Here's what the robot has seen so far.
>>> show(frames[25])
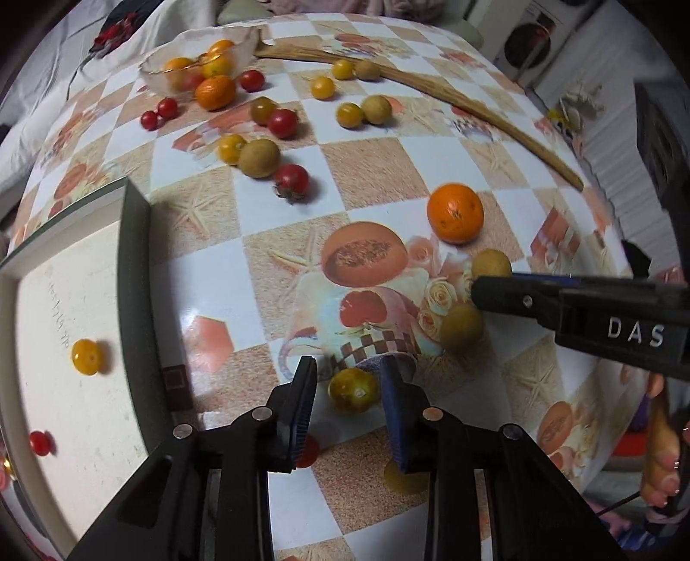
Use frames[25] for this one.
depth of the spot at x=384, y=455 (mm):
128
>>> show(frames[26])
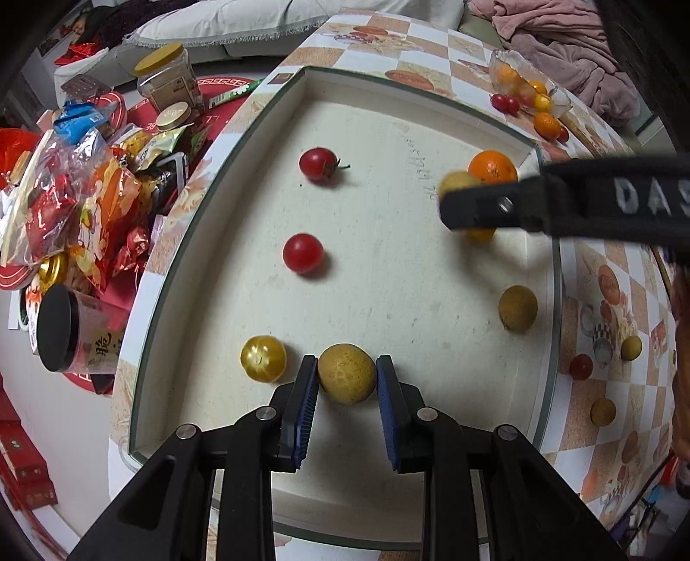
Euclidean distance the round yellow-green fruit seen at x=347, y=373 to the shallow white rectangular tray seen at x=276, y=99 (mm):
179
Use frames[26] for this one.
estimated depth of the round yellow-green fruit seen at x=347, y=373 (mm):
107
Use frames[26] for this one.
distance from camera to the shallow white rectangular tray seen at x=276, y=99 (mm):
145
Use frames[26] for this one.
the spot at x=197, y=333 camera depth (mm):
133
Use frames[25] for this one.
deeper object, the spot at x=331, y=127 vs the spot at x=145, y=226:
spot at x=331, y=127
